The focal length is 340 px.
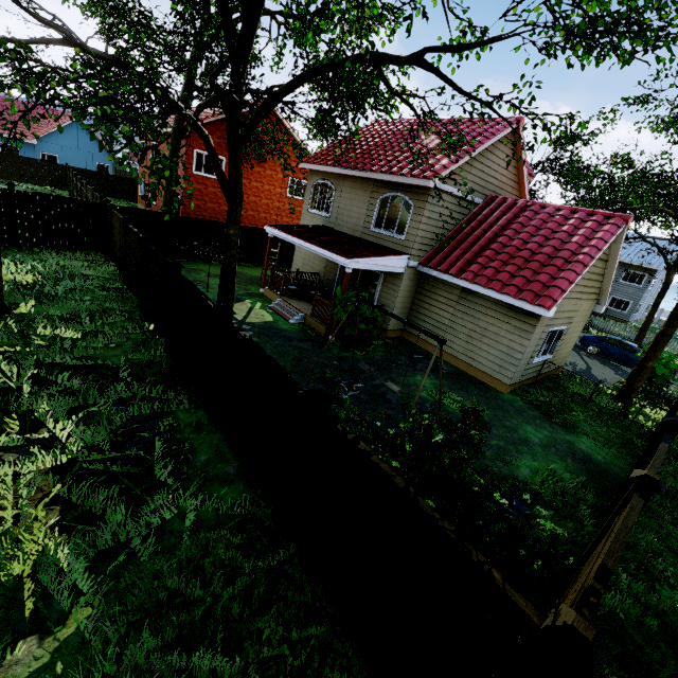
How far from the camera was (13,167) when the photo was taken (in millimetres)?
29312

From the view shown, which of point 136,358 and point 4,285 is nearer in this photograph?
point 136,358

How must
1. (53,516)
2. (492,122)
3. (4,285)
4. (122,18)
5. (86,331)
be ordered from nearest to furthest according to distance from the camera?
(53,516), (86,331), (4,285), (492,122), (122,18)

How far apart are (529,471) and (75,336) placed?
12.0m

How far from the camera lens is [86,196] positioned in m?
20.9

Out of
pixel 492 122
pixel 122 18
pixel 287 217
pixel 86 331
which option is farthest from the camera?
pixel 287 217

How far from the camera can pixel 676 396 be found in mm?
16281

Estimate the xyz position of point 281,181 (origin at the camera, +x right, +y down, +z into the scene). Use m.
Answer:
(-4.35, -11.86, 25.55)

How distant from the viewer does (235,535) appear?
4.79m

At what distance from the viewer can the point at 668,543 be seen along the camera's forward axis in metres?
6.94

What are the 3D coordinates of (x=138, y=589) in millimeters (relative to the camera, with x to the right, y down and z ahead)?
(-2443, 3049, 4125)

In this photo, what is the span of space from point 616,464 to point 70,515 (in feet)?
40.1

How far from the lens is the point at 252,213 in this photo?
2522cm

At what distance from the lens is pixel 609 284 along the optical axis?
45.2 feet

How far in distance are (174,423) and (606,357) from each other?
24224 millimetres

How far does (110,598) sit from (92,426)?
3.34 m

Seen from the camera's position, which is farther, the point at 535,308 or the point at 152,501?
the point at 535,308

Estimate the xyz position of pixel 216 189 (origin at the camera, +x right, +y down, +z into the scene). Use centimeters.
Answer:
(-830, -1016, 2298)

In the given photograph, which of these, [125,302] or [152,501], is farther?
[125,302]

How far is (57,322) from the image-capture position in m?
9.40

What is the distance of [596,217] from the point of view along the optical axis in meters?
11.9

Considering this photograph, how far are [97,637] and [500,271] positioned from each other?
13078 millimetres

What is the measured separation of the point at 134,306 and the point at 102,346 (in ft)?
10.1
